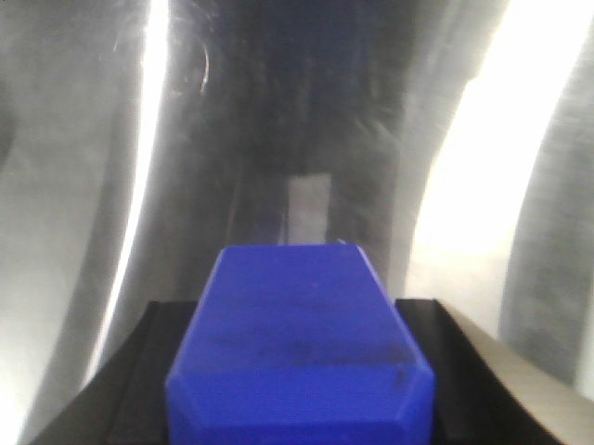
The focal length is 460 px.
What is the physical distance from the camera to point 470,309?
8.87 inches

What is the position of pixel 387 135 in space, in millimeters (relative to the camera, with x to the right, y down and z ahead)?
(43, -35, 225)

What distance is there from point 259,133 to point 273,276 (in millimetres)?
125

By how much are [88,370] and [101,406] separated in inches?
6.24

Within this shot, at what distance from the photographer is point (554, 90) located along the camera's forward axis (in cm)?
23.3

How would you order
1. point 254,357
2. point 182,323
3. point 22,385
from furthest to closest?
point 22,385, point 182,323, point 254,357

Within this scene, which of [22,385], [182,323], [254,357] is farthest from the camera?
[22,385]

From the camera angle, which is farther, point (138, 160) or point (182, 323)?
point (138, 160)

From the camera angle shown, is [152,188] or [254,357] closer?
[254,357]

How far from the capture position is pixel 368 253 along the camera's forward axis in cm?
22.3

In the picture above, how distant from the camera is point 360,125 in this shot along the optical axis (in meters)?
0.225

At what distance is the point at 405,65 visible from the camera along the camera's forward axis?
22.7cm

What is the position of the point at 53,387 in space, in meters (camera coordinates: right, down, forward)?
(-0.113, 0.083, 0.210)

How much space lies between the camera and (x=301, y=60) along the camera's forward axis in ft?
0.737

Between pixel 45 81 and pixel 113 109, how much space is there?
0.034 metres

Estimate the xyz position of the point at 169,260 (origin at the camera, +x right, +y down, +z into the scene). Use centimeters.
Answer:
(-6.2, 2.5, 21.7)

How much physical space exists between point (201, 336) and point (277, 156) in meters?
0.150

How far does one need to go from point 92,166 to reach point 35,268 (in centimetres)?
5.3

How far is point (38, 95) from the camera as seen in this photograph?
0.215 meters

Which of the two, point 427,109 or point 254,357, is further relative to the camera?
point 427,109

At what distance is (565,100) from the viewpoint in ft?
0.763

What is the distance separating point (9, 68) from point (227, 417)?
0.217 metres

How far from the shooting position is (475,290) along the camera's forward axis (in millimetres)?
226
